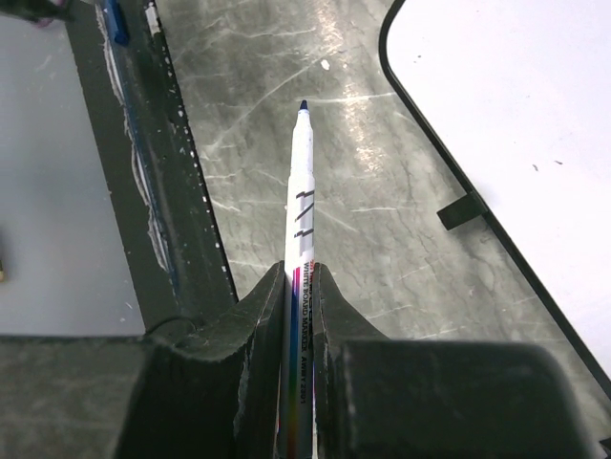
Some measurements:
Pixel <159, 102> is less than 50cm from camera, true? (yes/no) Yes.
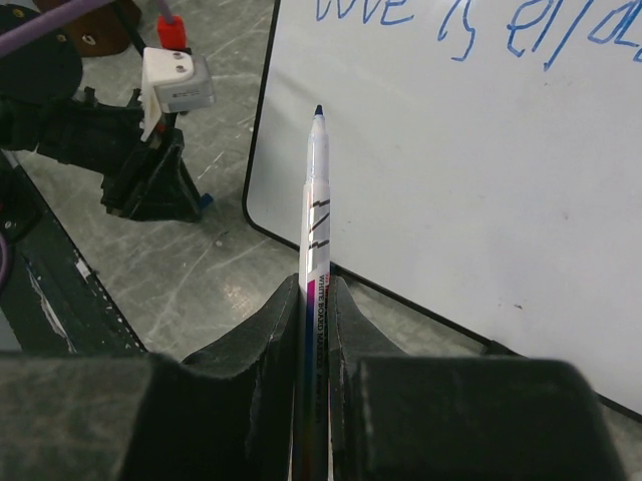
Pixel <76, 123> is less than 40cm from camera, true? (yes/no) Yes.
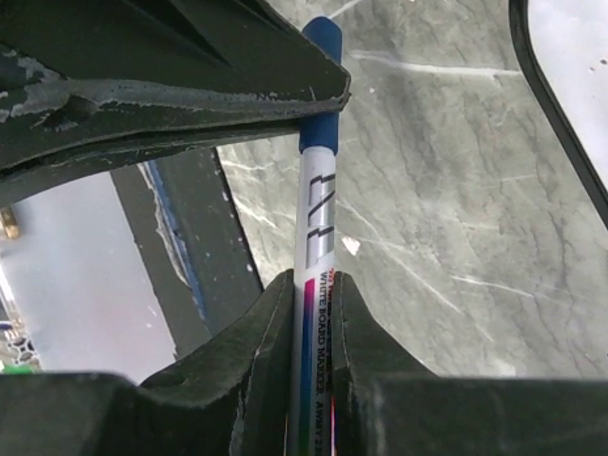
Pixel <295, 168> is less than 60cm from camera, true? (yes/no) Yes.
